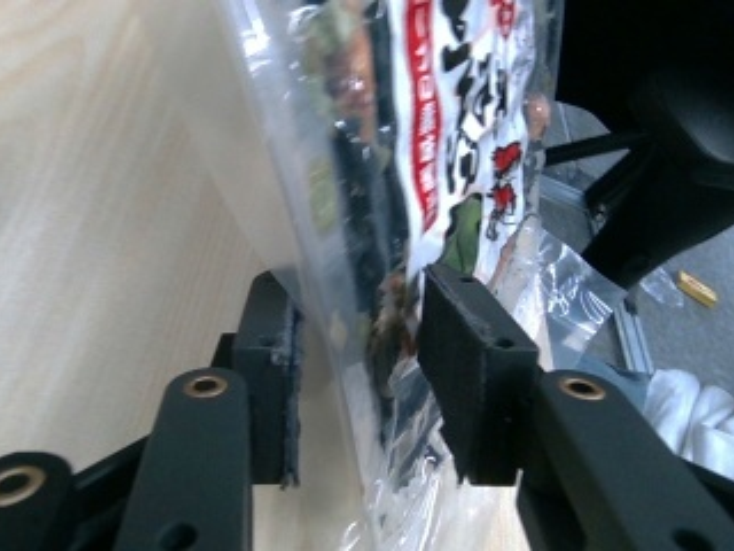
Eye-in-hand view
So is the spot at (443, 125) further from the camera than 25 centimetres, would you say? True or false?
false

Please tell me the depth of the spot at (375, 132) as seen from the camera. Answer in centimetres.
9.1

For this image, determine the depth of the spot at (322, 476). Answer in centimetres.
15.3

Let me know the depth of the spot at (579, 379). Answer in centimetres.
7.3

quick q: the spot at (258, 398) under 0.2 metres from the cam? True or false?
true

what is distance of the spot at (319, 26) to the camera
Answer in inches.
3.1

